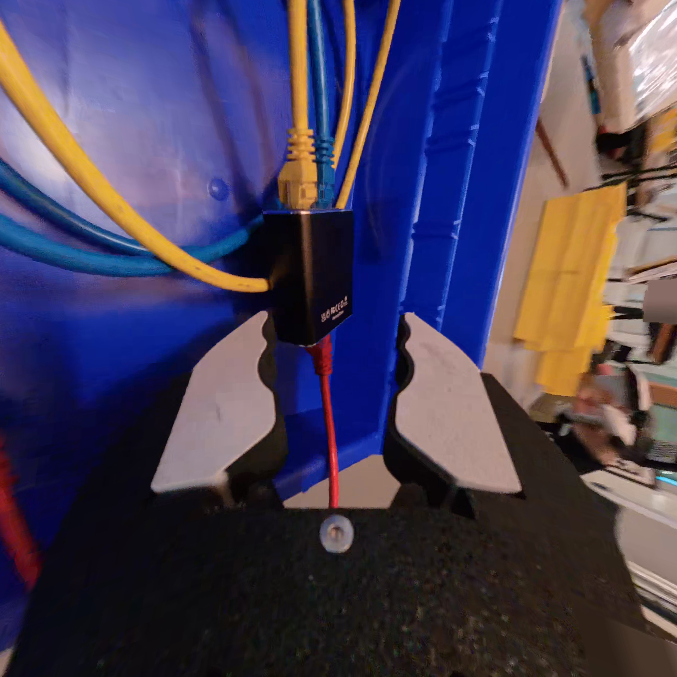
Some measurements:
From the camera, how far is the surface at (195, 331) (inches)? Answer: 6
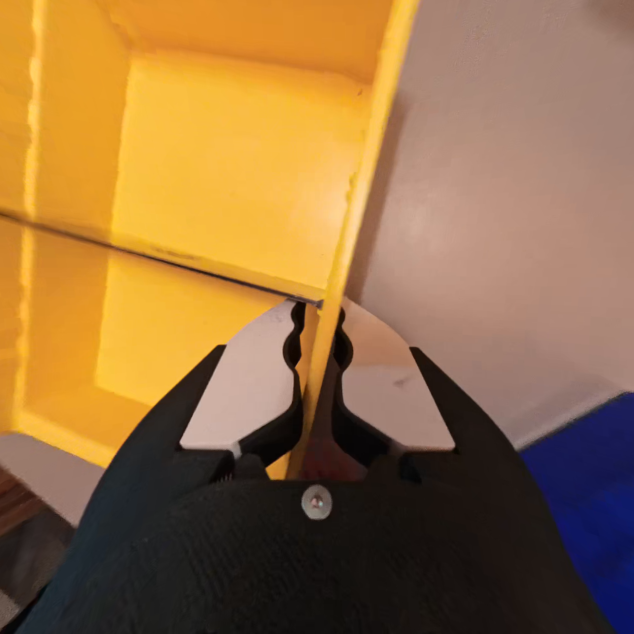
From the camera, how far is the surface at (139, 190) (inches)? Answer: 8
